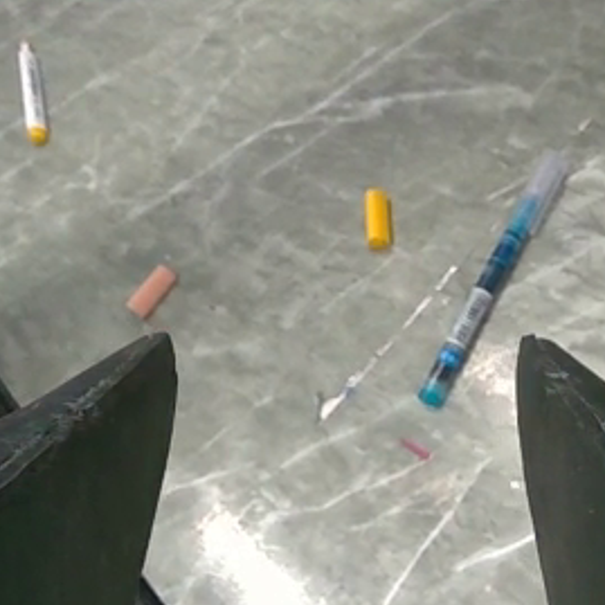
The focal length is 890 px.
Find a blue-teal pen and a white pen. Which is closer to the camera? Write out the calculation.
Blue-teal pen: at (538, 199), depth ≈ 43.3 cm
White pen: at (32, 86), depth ≈ 63.3 cm
Depths: 43.3 < 63.3
Answer: blue-teal pen
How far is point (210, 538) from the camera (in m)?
0.41
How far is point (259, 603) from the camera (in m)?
0.39
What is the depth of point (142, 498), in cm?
12.7
